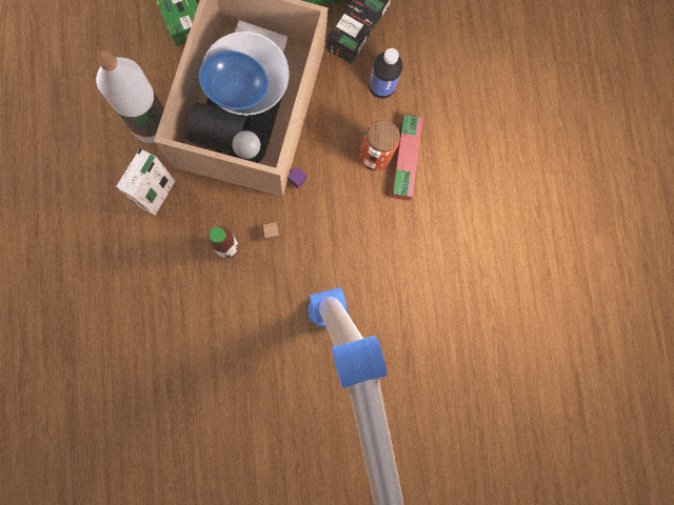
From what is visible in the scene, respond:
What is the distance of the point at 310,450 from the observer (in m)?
1.21

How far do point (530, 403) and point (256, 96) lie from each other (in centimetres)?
90.5

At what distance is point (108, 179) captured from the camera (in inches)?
50.16

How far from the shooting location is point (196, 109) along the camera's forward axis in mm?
1178

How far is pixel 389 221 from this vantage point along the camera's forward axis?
1.30 m

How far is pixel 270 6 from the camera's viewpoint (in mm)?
1220

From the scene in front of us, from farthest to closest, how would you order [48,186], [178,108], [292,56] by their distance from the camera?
[292,56]
[48,186]
[178,108]

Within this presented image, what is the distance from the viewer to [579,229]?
1330 mm

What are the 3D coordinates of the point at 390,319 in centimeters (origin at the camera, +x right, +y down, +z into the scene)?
(12.0, 15.1, 126.8)

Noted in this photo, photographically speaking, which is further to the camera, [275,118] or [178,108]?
[275,118]

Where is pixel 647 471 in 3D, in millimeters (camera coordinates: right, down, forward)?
(691, 489, 1254)

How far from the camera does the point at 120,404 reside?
1202mm

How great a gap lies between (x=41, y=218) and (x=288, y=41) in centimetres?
69.5

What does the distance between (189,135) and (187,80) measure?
118mm

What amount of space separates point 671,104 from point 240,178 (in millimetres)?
1072

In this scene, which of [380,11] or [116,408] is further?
[380,11]

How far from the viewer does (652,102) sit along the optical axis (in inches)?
54.86
